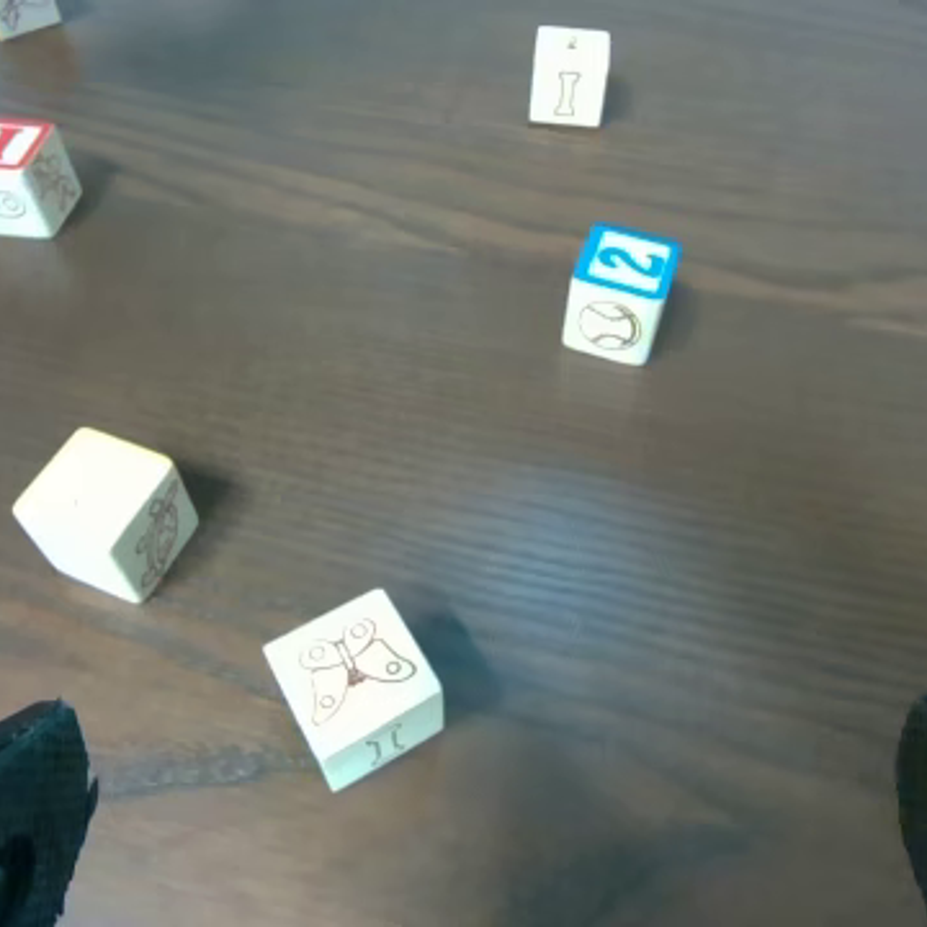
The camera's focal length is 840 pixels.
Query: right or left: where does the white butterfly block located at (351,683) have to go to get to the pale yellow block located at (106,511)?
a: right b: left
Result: b
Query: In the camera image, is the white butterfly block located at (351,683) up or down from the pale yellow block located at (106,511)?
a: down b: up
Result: a
